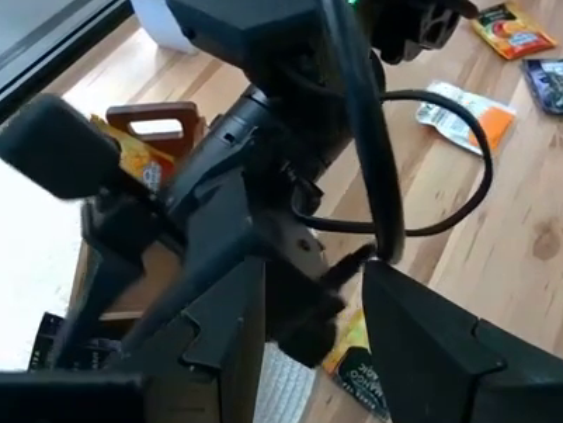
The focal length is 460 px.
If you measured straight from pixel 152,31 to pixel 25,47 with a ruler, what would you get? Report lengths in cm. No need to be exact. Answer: 209 cm.
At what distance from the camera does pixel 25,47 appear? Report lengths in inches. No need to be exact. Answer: 85 in.
